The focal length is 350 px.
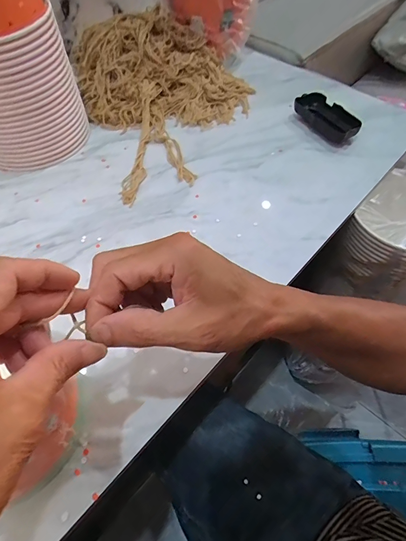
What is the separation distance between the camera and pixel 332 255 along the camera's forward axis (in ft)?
1.75

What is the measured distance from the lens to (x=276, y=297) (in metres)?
0.24

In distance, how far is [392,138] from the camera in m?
0.53

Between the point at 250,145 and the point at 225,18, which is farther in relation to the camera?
the point at 225,18

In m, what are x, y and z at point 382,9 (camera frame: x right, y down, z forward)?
(0.613, -0.892, 1.192)

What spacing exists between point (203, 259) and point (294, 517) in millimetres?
391

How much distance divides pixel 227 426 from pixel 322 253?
294mm

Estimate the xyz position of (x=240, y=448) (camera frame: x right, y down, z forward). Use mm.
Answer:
(50, 240, 471)

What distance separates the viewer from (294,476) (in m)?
0.46

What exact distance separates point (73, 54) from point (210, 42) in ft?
0.88

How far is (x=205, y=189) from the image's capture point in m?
0.47

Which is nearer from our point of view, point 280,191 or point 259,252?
point 259,252

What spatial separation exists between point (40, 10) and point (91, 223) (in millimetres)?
247

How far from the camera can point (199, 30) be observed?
0.61 meters

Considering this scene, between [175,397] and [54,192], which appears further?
[54,192]

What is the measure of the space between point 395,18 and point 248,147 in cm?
109.5

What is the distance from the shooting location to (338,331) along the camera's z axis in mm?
272

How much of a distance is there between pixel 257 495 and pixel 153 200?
1.325 feet

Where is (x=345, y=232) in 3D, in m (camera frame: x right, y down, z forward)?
(0.203, -0.054, 0.498)

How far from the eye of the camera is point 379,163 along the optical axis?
20.07 inches

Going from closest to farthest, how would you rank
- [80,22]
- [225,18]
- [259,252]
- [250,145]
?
[259,252]
[250,145]
[225,18]
[80,22]

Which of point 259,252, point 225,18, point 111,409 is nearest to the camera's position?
point 111,409

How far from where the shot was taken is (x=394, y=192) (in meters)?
0.50
